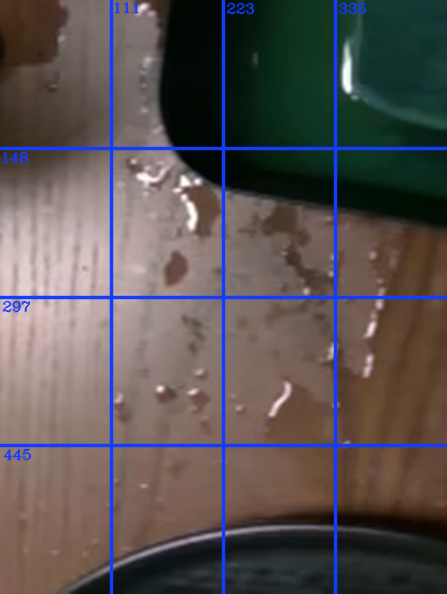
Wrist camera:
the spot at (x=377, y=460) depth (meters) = 0.290
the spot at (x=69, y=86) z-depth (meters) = 0.314
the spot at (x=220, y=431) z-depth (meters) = 0.307
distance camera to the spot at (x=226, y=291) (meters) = 0.302
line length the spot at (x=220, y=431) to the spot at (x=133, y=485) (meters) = 0.042
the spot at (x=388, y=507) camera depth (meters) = 0.290
